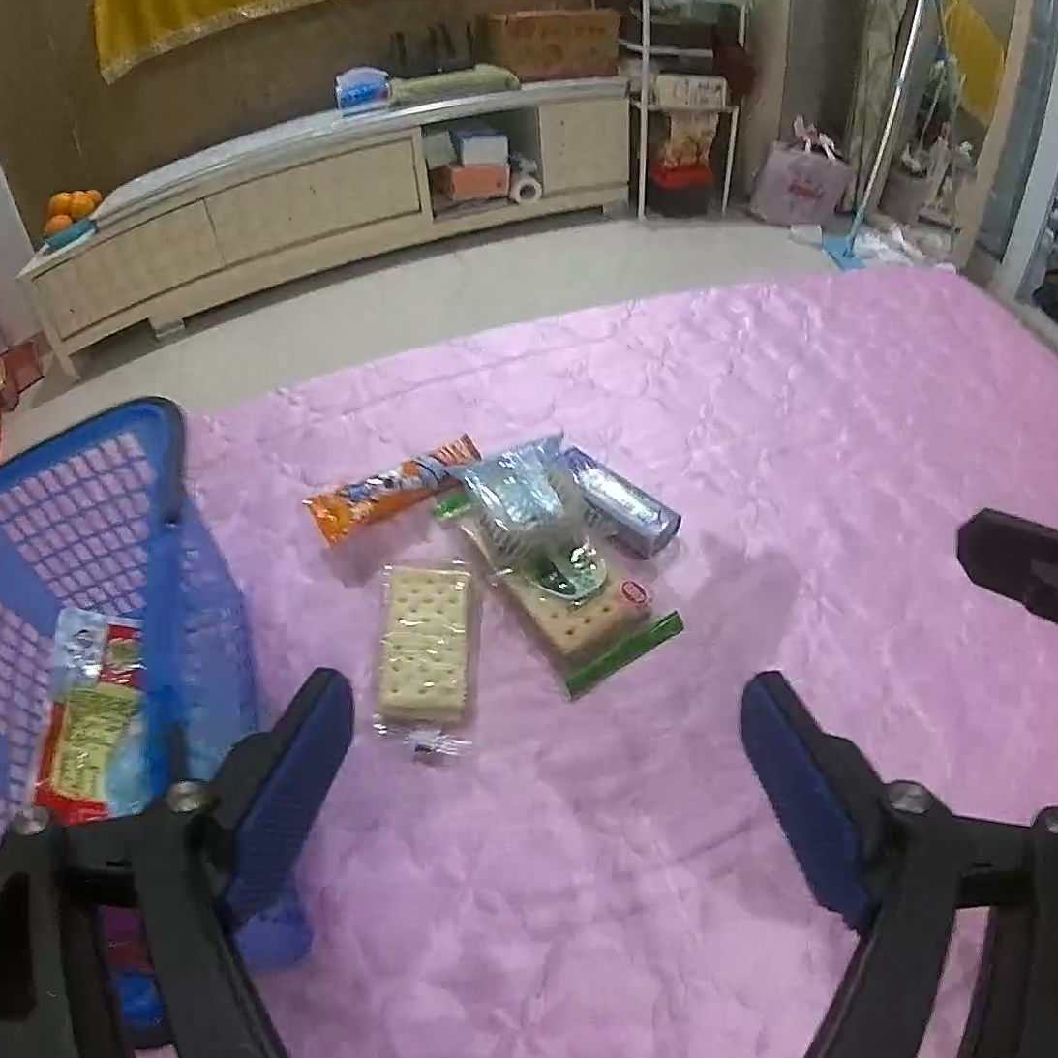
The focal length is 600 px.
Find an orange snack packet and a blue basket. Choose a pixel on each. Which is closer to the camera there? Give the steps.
Orange snack packet: at (418, 478), depth: about 32.7 cm
Blue basket: at (90, 517), depth: about 25.0 cm
Compare the depths: 25.0 < 32.7
Answer: blue basket
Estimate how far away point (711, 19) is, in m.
1.161
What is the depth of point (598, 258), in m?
1.424
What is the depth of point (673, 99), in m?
1.294
